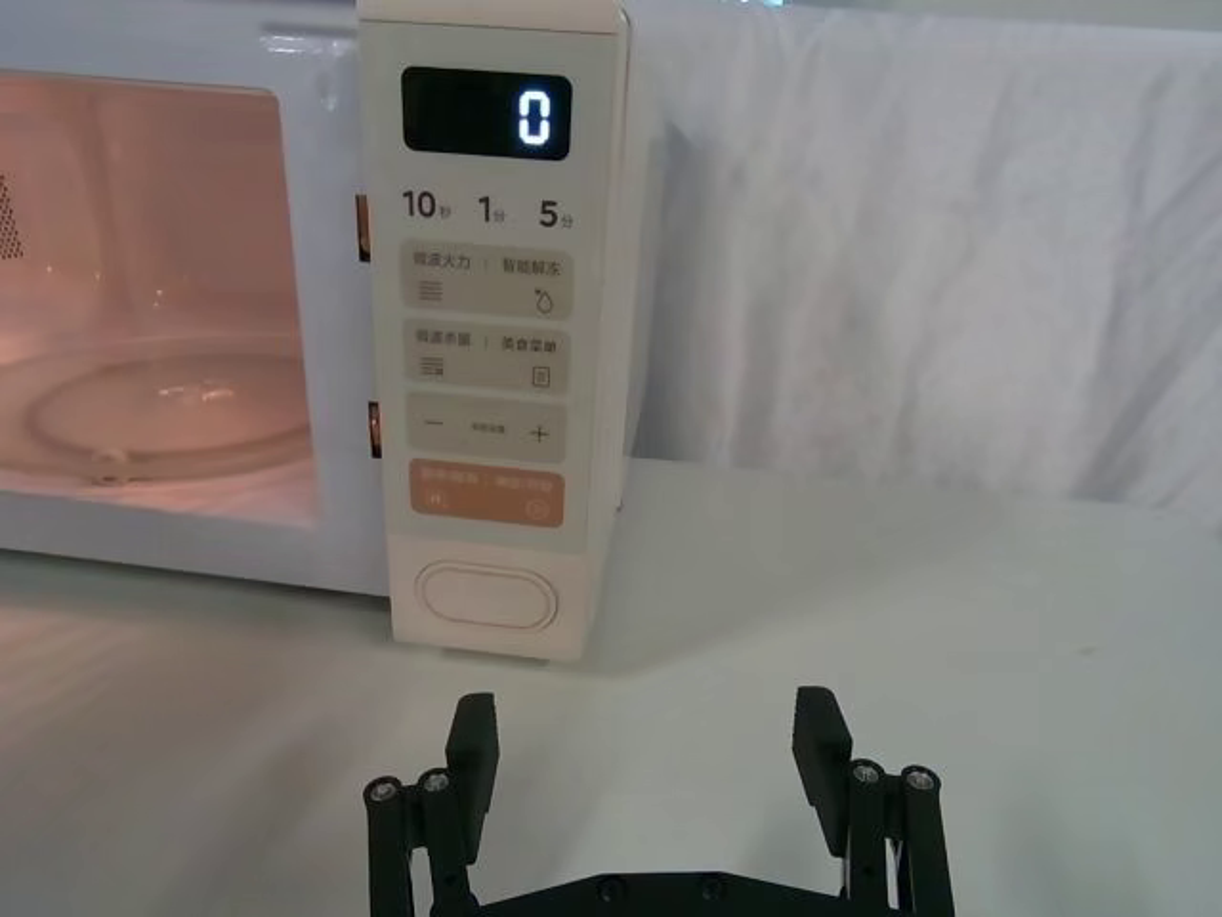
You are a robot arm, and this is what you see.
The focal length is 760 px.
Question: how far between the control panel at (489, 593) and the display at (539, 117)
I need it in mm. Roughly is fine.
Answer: 174 mm

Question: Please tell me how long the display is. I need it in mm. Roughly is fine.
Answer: 51 mm

